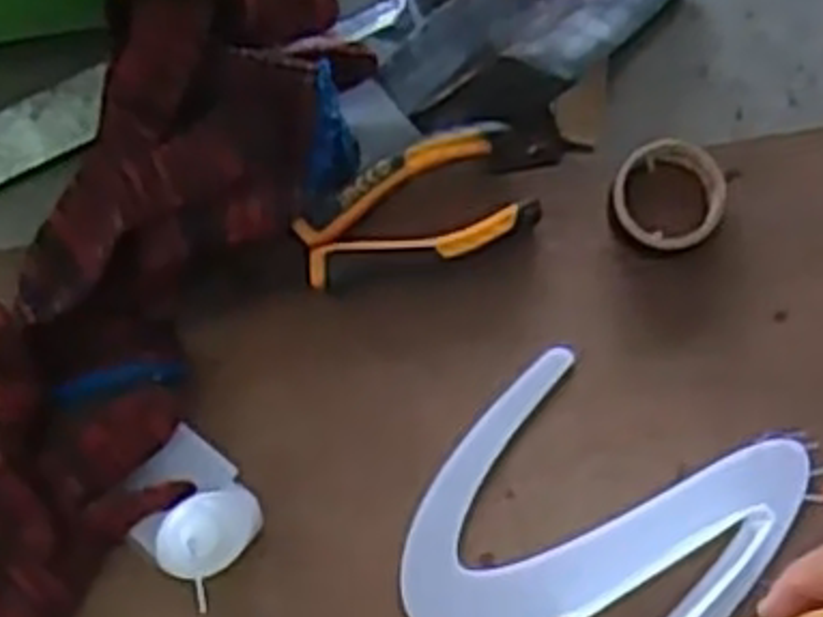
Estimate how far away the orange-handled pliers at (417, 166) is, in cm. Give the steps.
Opposite edges: (307, 278), (536, 202)
Physical span across the view ~ 9.8 cm
Span in pixels = sqrt((536 - 307)**2 + (278 - 202)**2) = 241 px
Focal length ~ 1340 px
Depth = focal length * physical span / span in pixels = 1340 * 9.8 / 241 = 54.5 cm
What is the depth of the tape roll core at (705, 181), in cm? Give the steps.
Opposite edges: (608, 196), (727, 196)
Physical span across the view ~ 4.8 cm
Span in pixels = 727 - 608 = 119 px
Depth = focal length * physical span / span in pixels = 1340 * 4.8 / 119 = 54.1 cm
